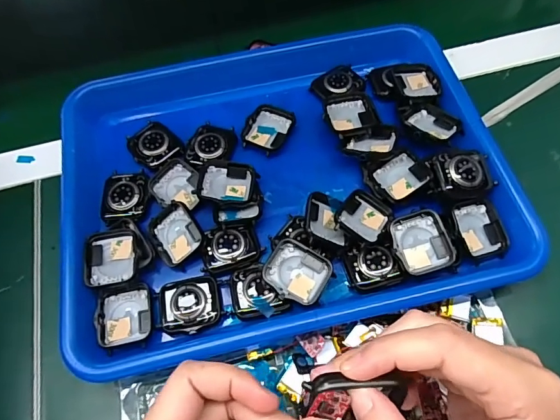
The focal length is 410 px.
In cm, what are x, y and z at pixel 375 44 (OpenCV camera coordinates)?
(8.9, -15.5, 38.7)

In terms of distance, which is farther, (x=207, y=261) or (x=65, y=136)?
(x=65, y=136)

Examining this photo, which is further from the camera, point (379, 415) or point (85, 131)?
point (85, 131)

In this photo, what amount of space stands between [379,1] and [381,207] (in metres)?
2.173

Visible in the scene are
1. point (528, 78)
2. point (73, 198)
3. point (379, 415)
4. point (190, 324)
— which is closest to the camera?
point (379, 415)

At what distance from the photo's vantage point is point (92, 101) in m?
0.353

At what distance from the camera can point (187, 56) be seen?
128.3 centimetres

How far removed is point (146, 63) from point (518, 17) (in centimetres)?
104.5

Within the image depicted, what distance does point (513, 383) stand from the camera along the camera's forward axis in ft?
0.520

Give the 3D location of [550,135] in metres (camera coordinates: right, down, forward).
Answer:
(0.239, -0.066, 0.367)

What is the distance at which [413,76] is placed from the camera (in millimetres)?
363

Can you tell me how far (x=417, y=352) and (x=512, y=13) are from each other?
42.02 inches

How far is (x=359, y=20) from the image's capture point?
217.7 centimetres

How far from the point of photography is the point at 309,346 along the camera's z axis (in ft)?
0.910

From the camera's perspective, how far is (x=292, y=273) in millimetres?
289

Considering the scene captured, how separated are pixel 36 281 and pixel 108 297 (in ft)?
0.255

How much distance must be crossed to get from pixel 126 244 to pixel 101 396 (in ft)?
0.361

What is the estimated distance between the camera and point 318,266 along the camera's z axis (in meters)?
0.292

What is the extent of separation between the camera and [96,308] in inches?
11.20

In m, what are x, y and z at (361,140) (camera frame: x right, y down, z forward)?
(0.066, -0.057, 0.338)

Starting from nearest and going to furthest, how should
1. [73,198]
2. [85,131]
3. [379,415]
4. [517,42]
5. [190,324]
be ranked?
[379,415] < [190,324] < [73,198] < [85,131] < [517,42]

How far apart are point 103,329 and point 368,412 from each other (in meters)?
0.193

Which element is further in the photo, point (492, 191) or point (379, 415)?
point (492, 191)
